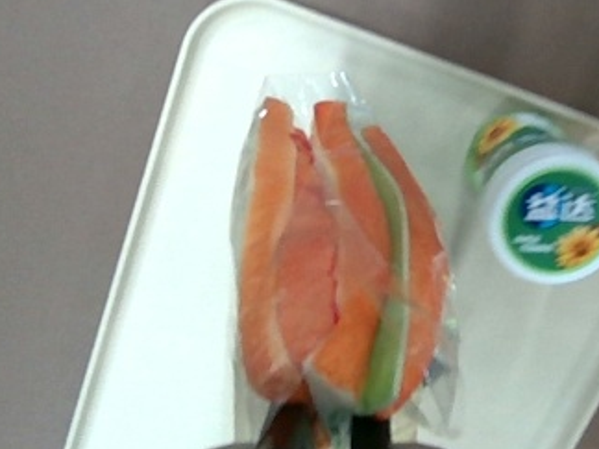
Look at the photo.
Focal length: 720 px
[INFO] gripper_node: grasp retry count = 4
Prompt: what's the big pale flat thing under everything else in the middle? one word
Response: Tray

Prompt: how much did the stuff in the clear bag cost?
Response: Can't tell the price from the photo.

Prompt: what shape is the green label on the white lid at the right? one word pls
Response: Round

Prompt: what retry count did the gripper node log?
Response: It logged a grasp retry count of 4.

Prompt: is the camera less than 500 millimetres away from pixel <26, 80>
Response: yes

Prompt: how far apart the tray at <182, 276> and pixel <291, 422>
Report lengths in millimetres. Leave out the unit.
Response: 258

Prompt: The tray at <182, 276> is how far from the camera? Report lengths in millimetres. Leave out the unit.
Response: 384

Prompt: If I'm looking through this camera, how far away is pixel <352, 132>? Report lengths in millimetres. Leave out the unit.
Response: 201

